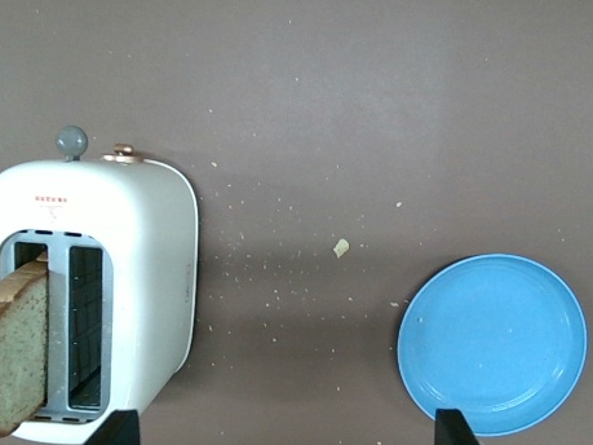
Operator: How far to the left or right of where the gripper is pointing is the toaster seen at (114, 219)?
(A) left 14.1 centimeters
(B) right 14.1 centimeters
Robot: A
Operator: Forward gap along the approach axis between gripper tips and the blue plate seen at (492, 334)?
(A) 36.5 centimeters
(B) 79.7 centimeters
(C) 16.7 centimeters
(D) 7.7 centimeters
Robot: A
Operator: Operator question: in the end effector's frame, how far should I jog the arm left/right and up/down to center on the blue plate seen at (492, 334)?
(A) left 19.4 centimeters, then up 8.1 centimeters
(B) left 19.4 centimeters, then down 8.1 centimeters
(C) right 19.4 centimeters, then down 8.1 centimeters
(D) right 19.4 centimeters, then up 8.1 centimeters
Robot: C
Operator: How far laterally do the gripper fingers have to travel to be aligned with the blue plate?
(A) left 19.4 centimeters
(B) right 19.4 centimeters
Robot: B
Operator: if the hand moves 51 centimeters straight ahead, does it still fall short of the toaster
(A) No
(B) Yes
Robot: A
